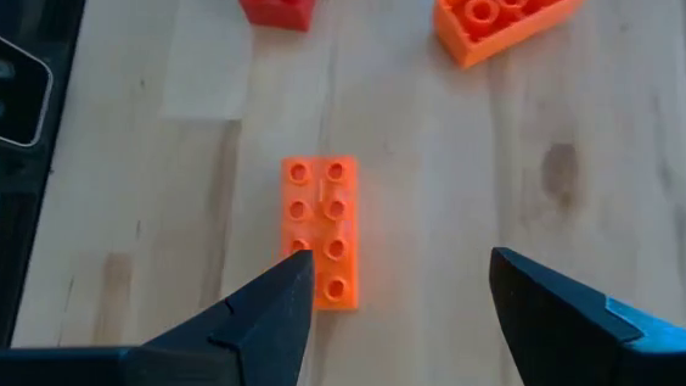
| closest to lens, the spot at pixel 71,90 or the spot at pixel 342,330 | spot at pixel 342,330 |
| the spot at pixel 183,15–the spot at pixel 113,14 distance (cm) | 3.8 |
| farther from viewpoint the spot at pixel 183,15 vs the spot at pixel 665,312 | spot at pixel 183,15 |
| closer one (the spot at pixel 256,263, the spot at pixel 113,14) | spot at pixel 256,263 |
| the spot at pixel 378,105 depth (from camera) (cm) | 19.5 |
